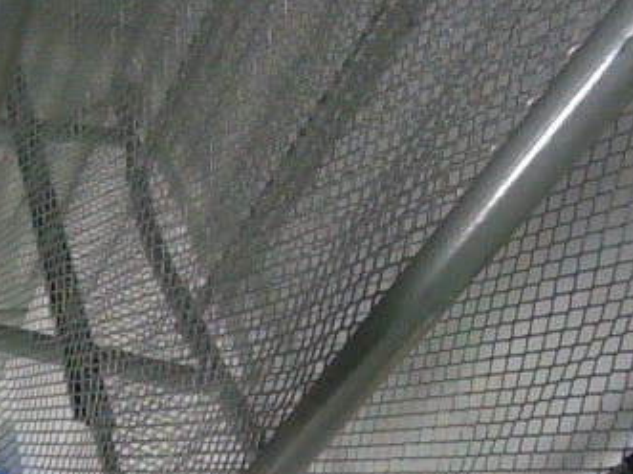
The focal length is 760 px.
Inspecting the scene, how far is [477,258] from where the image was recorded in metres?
0.089

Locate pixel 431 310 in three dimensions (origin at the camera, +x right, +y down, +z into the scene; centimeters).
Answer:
(1.3, 0.9, 9.1)

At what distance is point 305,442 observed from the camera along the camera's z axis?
102mm

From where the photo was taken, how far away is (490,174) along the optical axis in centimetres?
8.8

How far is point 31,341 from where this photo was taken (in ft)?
0.744

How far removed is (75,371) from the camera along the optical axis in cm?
22.2

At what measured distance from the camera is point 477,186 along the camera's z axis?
0.292 feet

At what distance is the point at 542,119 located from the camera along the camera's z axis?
0.085m

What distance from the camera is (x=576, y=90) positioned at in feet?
0.274

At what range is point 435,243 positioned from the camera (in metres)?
0.090
